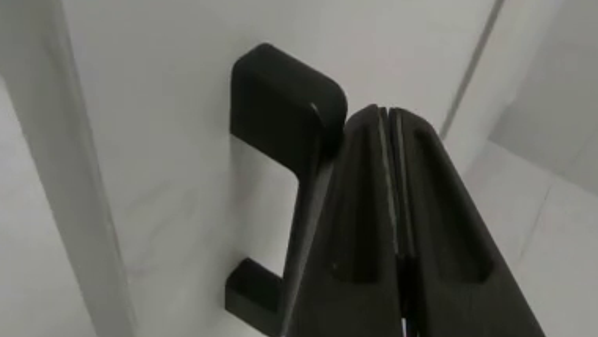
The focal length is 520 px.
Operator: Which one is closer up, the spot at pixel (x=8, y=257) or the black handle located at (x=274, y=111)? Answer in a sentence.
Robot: Between the spot at pixel (x=8, y=257) and the black handle located at (x=274, y=111), the one closer to the camera is the black handle located at (x=274, y=111).
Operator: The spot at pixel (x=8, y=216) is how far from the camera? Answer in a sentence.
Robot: The depth at the spot at pixel (x=8, y=216) is 87.4 cm.
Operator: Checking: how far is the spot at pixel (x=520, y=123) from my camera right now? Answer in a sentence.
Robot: The spot at pixel (x=520, y=123) appears at a camera distance of 108.9 cm.
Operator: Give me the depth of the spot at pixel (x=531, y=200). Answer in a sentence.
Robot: The camera is separated from the spot at pixel (x=531, y=200) by 101.8 cm.
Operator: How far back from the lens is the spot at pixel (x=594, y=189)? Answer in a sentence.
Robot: The estimated depth of the spot at pixel (x=594, y=189) from the camera is 107.1 cm.
